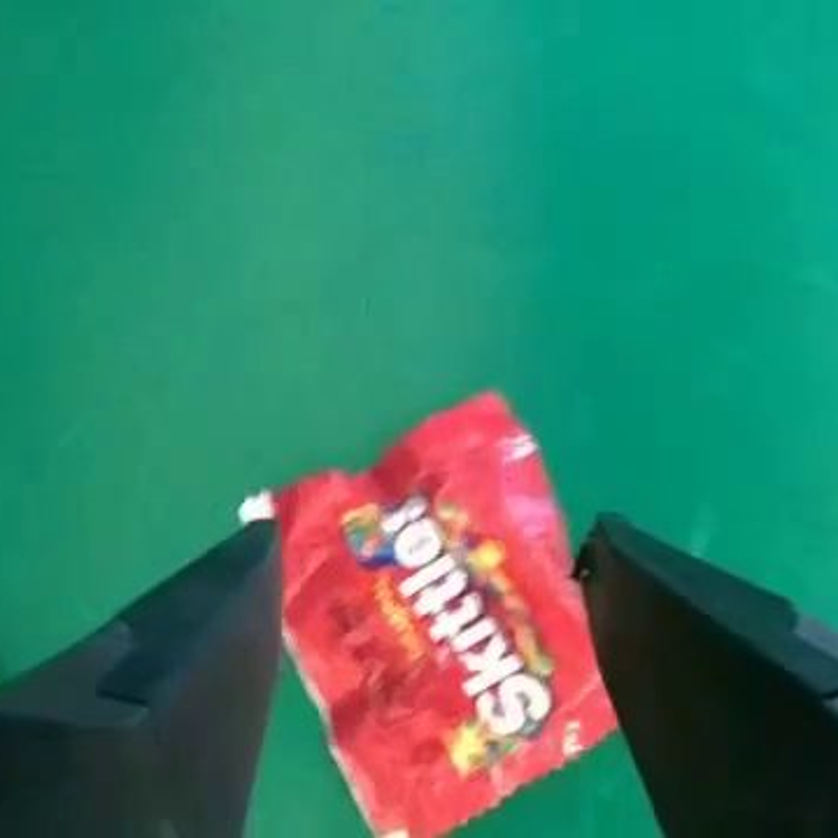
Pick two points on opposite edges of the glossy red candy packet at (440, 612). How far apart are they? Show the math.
Physical size ≈ 7.8 cm
Opposite edges: (377, 465), (516, 788)
Size in the image = √((516 − 377)² + (788 − 465)²) = 352 px
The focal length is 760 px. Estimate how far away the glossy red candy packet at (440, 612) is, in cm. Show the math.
Depth = focal length × physical size ÷ size in the image = 760 × 7.8 ÷ 352 = 16.8 cm
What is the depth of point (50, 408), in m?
0.191
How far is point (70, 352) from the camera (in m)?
0.194
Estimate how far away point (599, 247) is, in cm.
20.0
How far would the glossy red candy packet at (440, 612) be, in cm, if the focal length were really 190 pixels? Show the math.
Depth = focal length × physical size ÷ size in the image = 190 × 7.8 ÷ 352 = 4.2 cm
